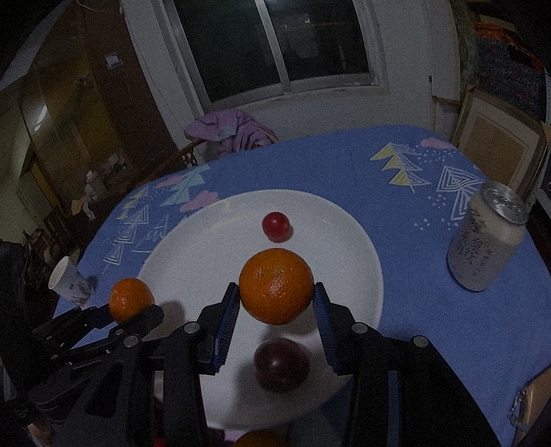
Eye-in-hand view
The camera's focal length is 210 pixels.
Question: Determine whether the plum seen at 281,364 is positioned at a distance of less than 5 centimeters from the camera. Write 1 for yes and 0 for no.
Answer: 0

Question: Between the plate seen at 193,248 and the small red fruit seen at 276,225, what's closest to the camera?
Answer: small red fruit

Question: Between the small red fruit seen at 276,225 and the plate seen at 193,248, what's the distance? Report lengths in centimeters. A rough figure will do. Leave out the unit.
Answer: 12

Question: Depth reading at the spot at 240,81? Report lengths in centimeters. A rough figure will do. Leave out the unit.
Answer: 108

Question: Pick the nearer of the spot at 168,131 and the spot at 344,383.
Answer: spot at 344,383

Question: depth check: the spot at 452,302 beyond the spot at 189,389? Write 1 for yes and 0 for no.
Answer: 1

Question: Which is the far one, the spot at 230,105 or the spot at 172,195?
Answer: spot at 230,105

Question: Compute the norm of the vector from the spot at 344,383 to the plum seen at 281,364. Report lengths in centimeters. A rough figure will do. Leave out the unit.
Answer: 4

